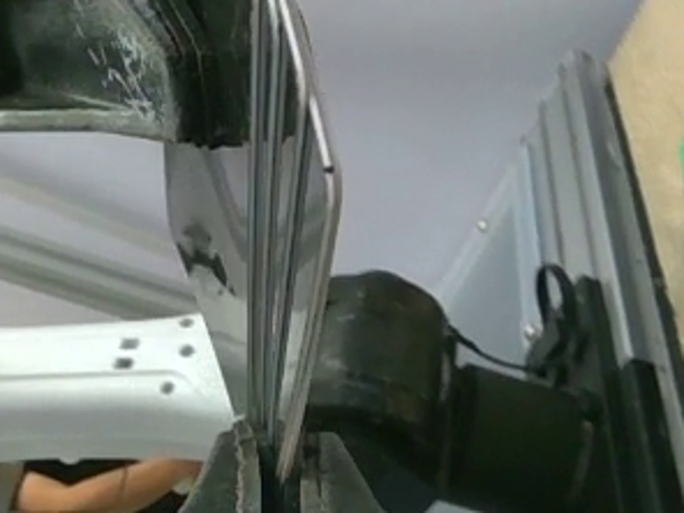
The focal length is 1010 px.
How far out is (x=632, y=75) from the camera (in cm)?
56.0

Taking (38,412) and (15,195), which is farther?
(15,195)

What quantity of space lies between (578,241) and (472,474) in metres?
0.178

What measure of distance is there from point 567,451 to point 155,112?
334 millimetres

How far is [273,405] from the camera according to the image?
12.8 centimetres

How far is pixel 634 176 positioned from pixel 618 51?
0.301ft

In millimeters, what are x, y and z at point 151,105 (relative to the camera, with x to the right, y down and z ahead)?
(-27, -22, 142)

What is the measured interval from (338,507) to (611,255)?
0.424 m

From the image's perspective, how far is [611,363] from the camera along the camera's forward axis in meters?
0.463

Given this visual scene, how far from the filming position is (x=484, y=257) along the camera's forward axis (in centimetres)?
72.4

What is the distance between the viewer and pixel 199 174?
145mm

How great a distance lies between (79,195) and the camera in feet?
2.625

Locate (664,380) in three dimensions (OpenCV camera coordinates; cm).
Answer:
(13.4, 5.1, 42.6)

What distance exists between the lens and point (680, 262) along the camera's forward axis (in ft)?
1.465

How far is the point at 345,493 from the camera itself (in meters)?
0.105

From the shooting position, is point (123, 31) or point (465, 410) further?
point (465, 410)

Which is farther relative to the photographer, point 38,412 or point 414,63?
point 414,63

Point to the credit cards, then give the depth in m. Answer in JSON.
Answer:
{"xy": [285, 167], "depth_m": 0.126}
